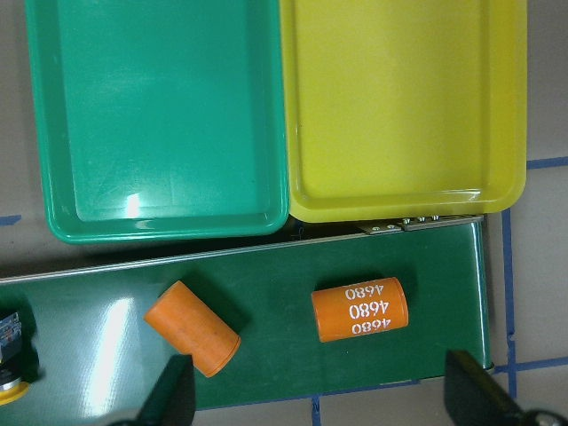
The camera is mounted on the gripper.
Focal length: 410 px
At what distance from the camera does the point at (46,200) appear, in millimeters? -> 423 millimeters
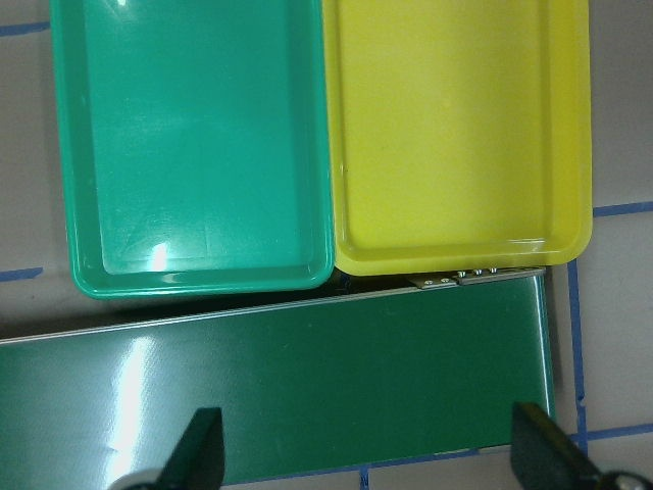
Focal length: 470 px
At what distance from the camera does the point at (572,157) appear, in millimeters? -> 467 millimeters
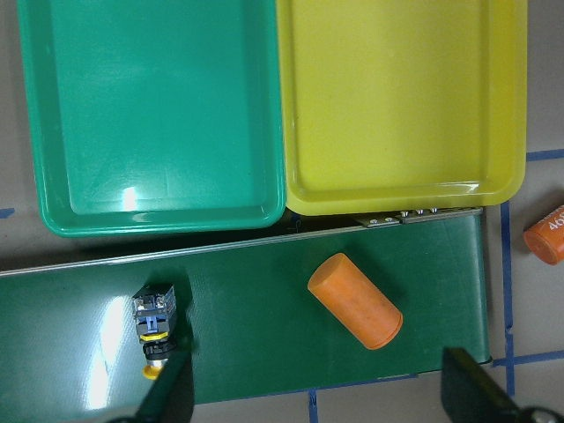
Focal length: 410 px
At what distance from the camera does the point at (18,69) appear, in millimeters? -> 422 millimeters
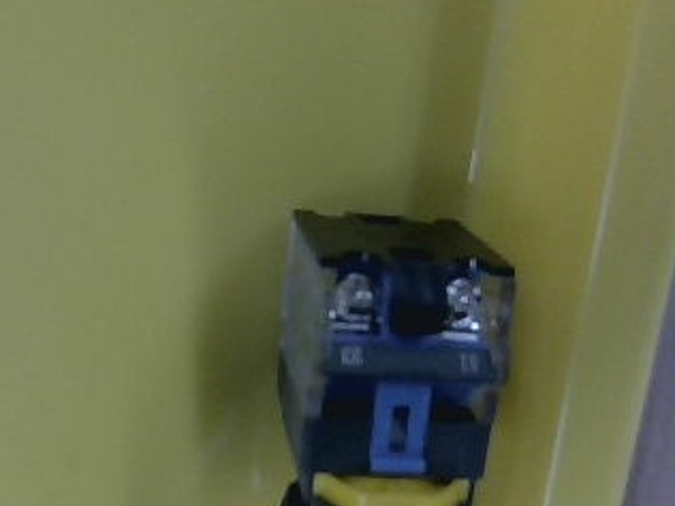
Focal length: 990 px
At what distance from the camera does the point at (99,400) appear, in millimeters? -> 178 millimeters
